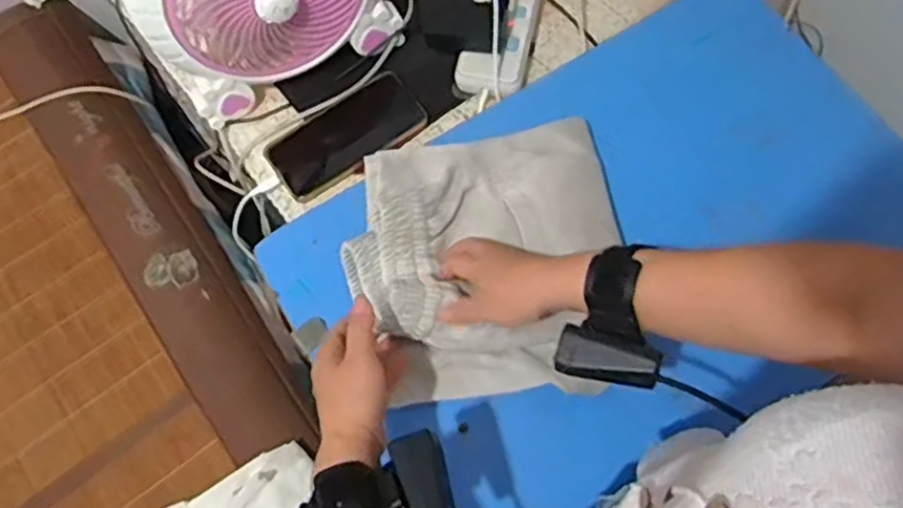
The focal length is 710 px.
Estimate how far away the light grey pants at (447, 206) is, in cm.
63.2
